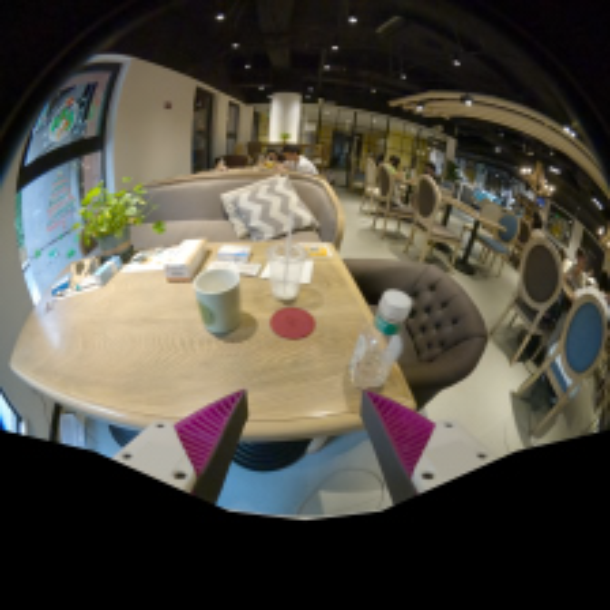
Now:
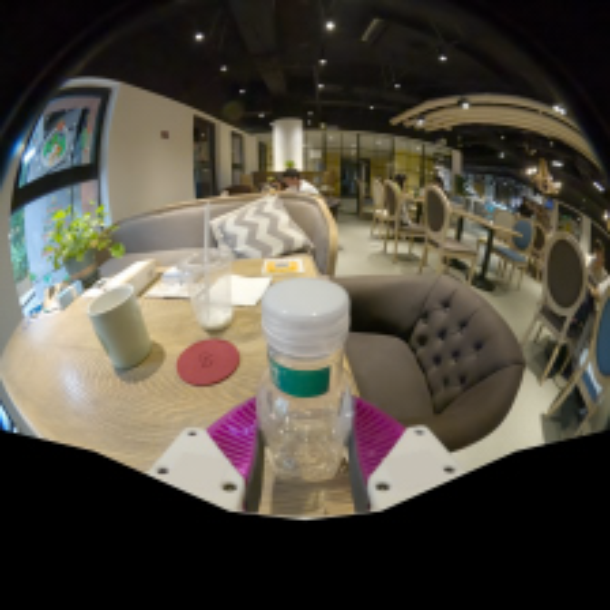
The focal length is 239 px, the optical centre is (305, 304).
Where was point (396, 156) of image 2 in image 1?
[390, 135]
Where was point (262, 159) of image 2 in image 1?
[256, 128]
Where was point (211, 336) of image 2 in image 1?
[286, 305]
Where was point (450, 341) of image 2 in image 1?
[434, 316]
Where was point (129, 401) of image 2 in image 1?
[242, 356]
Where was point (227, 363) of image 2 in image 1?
[307, 324]
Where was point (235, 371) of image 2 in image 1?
[314, 328]
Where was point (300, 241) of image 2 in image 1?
[308, 219]
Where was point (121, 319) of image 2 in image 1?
[234, 296]
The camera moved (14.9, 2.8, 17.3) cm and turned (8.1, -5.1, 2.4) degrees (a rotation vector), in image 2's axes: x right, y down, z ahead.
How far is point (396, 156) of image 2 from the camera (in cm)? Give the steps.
Same point in image 1: (390, 135)
Lens distortion: too large to triangulate
Depth ≈ 512.2 cm
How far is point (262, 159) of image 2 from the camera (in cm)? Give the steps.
Same point in image 1: (256, 128)
Lens distortion: too large to triangulate
Depth ≈ 553.7 cm
